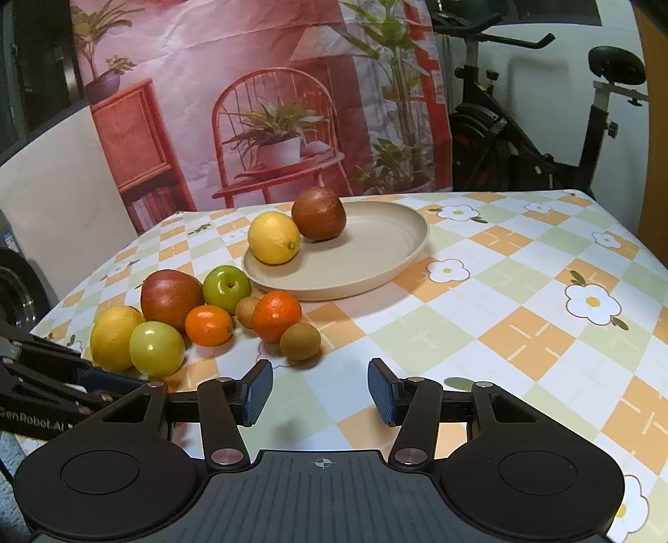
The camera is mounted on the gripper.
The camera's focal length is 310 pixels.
camera depth of the surface at column 395, row 105 (m)	0.977
camera range to the exercise bike at column 521, row 138 (m)	0.874
depth at the surface at column 481, row 260 (m)	0.269
farther from lens, the printed backdrop at column 272, row 104 or the surface at column 302, row 449	printed backdrop at column 272, row 104
range delta the surface at column 66, row 192 minus the checked flower-print cloth at column 521, row 334 (m)	0.712
farther one between the surface at column 330, row 427 and the surface at column 340, row 187	surface at column 340, row 187
estimated depth of the surface at column 386, row 230 (m)	0.346
